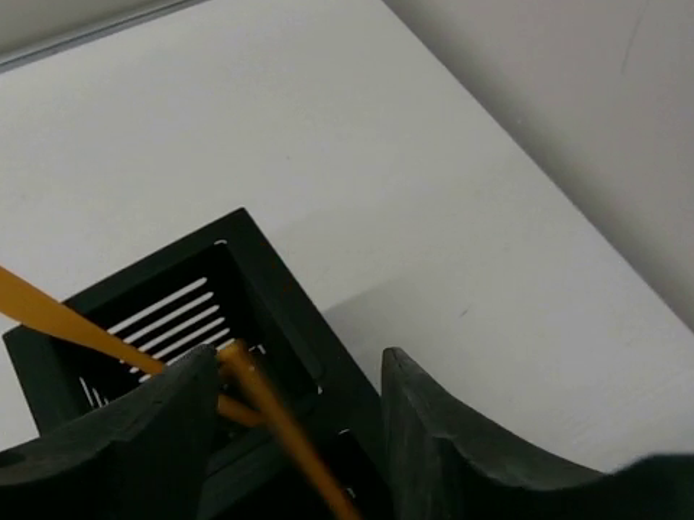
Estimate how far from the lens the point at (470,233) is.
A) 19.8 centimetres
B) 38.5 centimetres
B
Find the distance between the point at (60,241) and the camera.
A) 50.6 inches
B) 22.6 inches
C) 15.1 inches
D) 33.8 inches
C
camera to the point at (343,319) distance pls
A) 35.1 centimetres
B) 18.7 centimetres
A
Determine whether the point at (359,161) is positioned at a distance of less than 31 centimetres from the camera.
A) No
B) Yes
A
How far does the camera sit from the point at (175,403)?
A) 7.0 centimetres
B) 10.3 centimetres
B
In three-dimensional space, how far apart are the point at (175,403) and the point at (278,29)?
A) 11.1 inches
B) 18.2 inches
B
